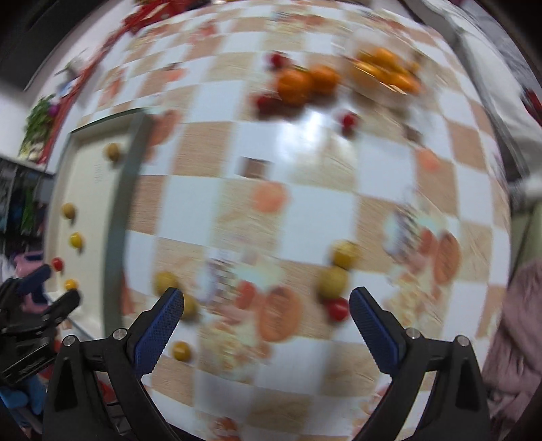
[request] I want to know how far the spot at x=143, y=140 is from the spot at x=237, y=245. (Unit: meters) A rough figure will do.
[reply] 0.17 m
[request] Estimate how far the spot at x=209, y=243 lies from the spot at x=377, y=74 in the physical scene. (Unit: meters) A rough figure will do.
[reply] 0.24 m
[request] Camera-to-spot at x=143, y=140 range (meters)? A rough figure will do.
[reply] 0.20 m
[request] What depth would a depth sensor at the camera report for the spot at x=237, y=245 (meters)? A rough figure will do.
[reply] 0.18 m
